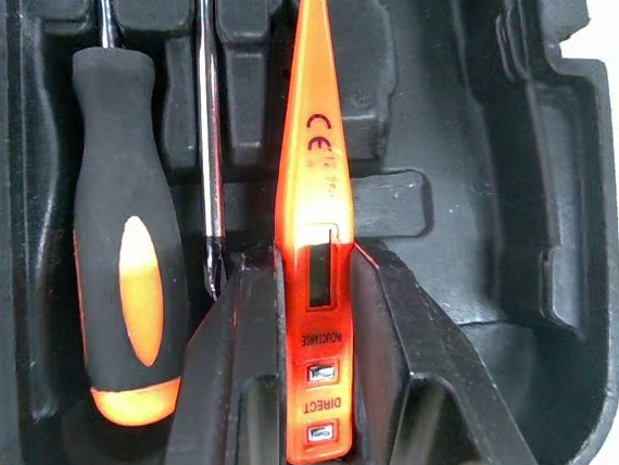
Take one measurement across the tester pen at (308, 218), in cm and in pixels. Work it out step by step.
Real size ≈ 1.7 cm
Edge pixels: (275, 219), (353, 217)
Apparent size = √((353 - 275)² + (219 - 217)²) = 78 px
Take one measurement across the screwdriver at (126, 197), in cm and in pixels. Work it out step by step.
Real size ≈ 2.0 cm
Edge pixels: (76, 202), (169, 193)
Apparent size = √((169 - 76)² + (202 - 193)²) = 93 px
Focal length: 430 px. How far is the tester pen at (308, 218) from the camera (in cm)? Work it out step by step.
Depth = focal length × real size / apparent size = 430 × 1.7 / 78 = 9.4 cm
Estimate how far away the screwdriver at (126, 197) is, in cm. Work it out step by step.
Depth = focal length × real size / apparent size = 430 × 2.0 / 93 = 9.2 cm
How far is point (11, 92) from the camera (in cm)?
8.9
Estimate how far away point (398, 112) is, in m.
0.122
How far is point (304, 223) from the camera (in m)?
0.091
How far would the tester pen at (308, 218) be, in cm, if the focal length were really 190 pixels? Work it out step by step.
Depth = focal length × real size / apparent size = 190 × 1.7 / 78 = 4.1 cm
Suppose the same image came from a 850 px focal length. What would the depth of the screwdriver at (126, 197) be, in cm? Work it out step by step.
Depth = focal length × real size / apparent size = 850 × 2.0 / 93 = 18.3 cm
